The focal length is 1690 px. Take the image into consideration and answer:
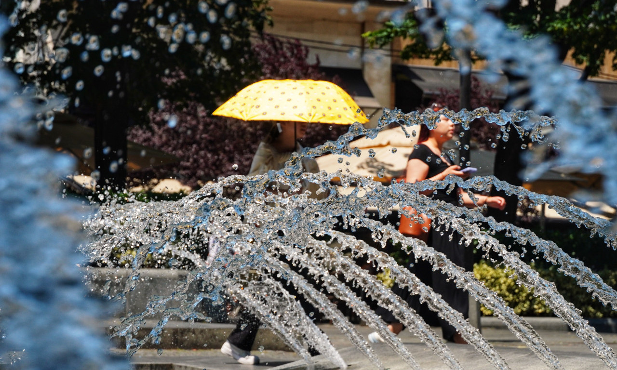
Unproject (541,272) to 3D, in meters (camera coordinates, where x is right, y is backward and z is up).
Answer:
(2.42, -17.56, -0.91)

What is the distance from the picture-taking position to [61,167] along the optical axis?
306cm

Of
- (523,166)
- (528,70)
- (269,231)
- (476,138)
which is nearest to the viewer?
(528,70)

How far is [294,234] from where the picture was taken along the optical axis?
26.3ft

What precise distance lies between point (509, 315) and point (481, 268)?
8.46 meters

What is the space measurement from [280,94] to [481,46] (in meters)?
10.1

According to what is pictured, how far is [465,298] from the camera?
1131cm

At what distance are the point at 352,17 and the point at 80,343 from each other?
45.1 m

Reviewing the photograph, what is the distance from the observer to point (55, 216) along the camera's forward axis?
10.3 feet

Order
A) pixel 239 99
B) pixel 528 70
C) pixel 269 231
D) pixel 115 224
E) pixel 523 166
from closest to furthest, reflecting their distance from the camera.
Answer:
pixel 528 70 < pixel 269 231 < pixel 115 224 < pixel 239 99 < pixel 523 166

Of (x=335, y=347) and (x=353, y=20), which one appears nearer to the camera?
(x=335, y=347)

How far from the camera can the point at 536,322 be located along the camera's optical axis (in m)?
15.9

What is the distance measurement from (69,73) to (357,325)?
8.83 meters

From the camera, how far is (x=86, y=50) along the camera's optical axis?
23.1 m

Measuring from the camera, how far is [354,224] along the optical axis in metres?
9.16

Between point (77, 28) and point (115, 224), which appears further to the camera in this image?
point (77, 28)

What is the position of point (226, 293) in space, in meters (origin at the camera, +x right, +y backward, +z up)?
(-0.53, -10.87, -0.70)

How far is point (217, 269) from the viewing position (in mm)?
8891

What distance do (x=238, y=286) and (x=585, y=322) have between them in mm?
2481

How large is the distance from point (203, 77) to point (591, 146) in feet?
73.1

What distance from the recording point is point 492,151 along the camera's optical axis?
29.3 metres

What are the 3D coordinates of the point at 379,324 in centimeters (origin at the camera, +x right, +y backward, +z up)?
(42, -986, -82)

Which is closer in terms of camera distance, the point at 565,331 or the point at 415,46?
the point at 565,331
